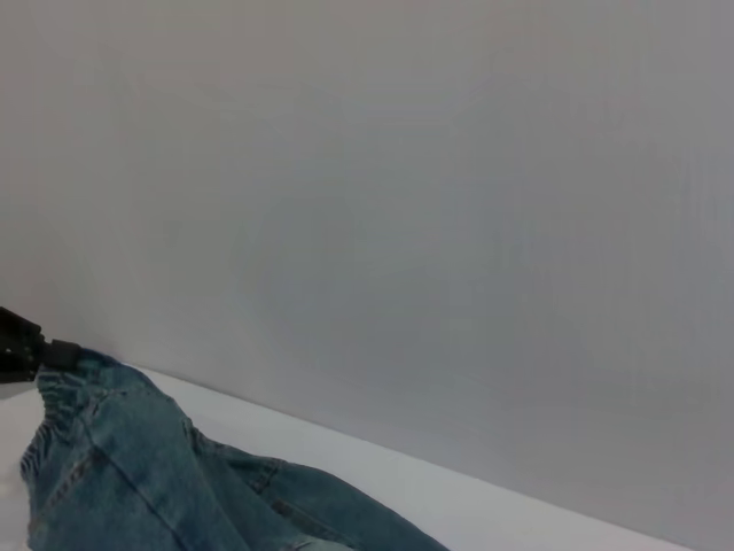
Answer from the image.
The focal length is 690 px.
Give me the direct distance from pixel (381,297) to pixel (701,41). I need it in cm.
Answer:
28cm
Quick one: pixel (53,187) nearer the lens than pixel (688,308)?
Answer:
no
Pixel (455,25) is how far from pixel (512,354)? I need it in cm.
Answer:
21cm
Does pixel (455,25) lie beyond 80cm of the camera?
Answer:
no
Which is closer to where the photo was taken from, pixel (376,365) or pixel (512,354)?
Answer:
pixel (512,354)
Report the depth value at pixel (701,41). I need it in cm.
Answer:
33cm
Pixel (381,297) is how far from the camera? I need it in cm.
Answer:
52cm
